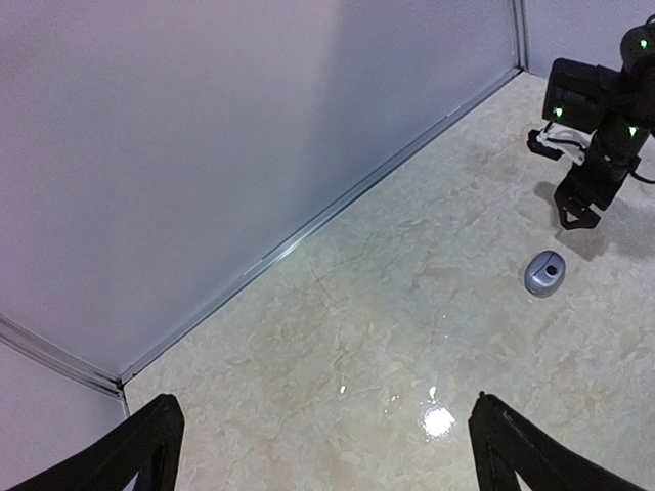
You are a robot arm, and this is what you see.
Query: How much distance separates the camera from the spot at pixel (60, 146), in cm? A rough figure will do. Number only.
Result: 34
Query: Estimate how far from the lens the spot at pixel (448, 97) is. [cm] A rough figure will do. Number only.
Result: 65
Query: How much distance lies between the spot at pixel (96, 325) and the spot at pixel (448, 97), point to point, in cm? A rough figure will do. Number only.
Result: 80
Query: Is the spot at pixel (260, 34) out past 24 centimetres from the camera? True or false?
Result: True
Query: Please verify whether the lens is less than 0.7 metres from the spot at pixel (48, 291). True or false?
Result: True
